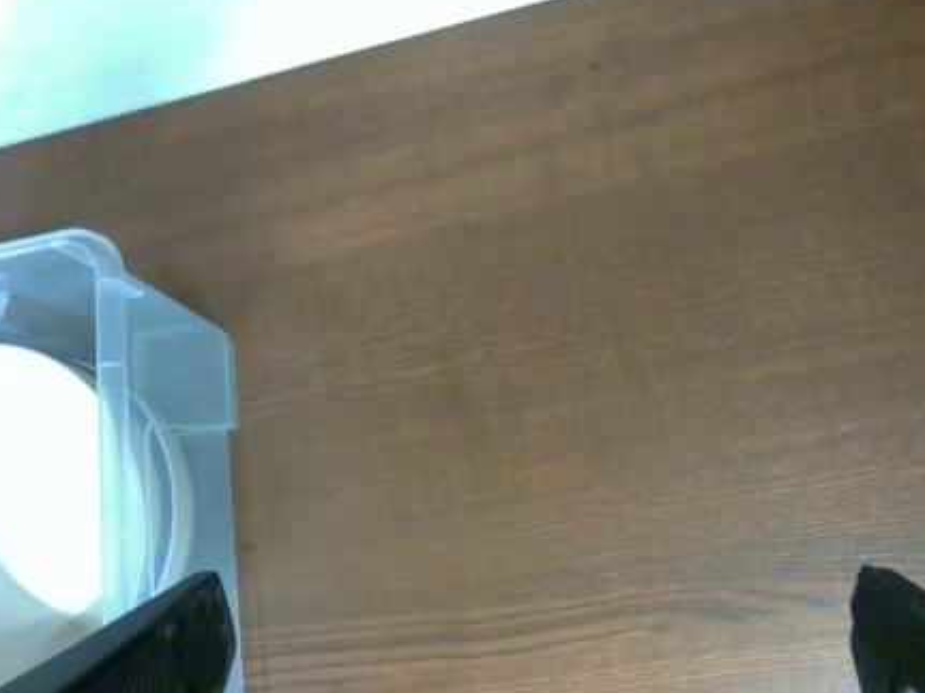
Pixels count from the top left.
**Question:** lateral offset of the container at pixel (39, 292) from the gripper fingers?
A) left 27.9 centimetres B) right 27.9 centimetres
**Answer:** A)

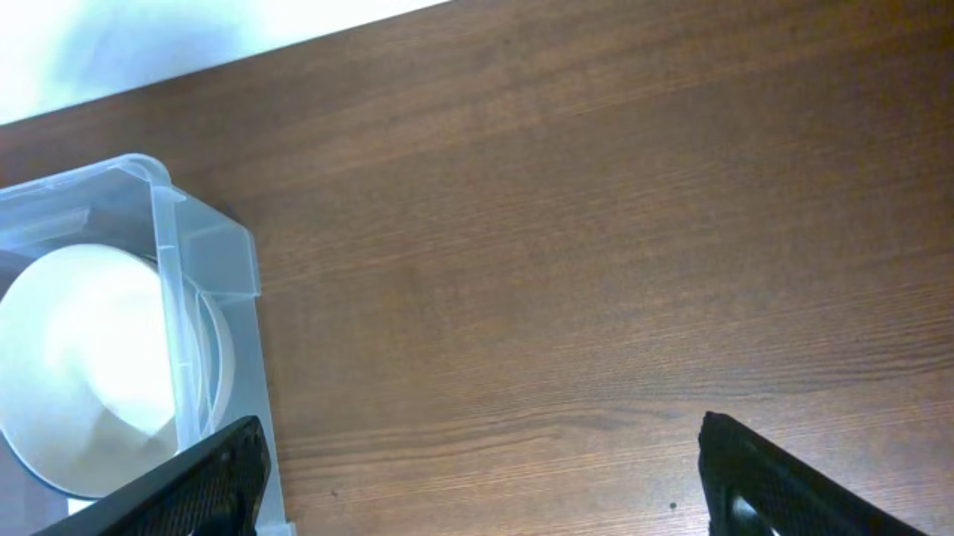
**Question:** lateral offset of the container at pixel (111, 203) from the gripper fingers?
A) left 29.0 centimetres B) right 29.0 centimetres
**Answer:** A)

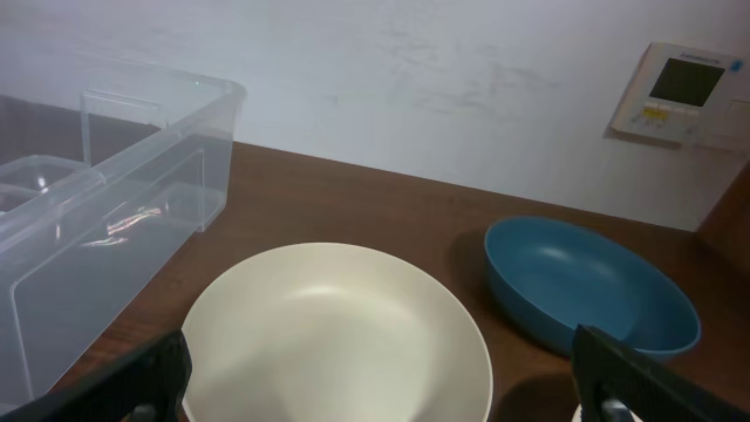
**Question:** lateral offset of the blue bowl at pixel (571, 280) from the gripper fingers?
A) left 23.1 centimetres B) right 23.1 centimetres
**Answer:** B)

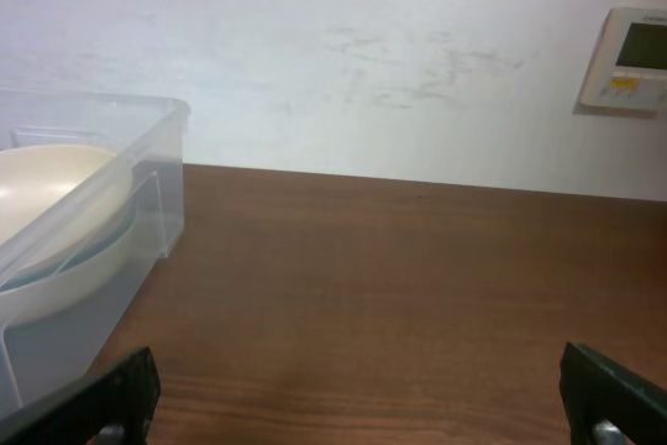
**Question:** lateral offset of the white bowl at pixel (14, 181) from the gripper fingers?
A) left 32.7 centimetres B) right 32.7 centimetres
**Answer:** A)

